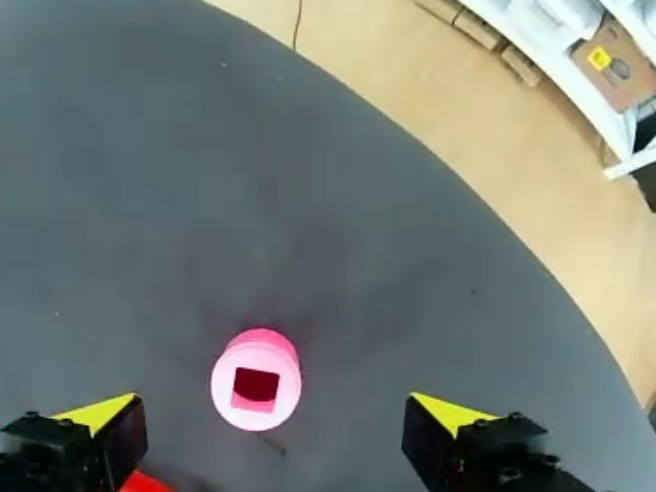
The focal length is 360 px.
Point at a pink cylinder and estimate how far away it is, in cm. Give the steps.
Location: (257, 383)
Endpoints: (210, 386), (300, 373)
Apparent span = √((300 − 210)² + (386 − 373)²) = 91 px
Real span ≈ 3.4 cm
Distance from the camera = focal length × real span / apparent span = 360 × 3.4 / 91 = 13.5 cm
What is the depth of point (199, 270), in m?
0.185
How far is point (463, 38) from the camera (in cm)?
97.4
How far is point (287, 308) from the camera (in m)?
0.184
